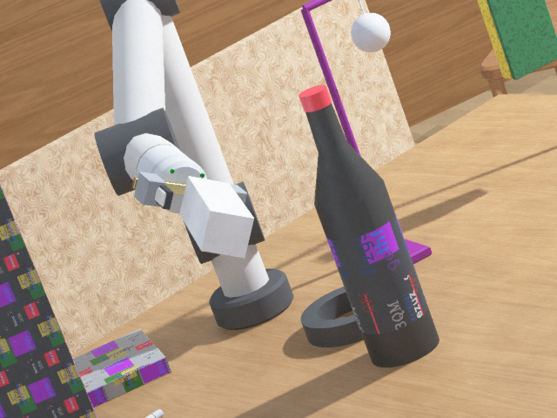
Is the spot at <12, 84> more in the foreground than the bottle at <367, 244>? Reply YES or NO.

NO

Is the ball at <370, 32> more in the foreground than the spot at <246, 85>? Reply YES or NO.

YES

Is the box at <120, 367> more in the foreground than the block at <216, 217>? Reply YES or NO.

NO

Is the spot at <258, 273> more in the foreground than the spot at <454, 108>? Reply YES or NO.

YES

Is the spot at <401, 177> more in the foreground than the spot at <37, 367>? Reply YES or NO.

NO

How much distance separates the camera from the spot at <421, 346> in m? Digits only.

2.07

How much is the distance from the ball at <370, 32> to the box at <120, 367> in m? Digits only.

0.49

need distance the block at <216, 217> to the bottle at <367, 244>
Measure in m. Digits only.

0.20

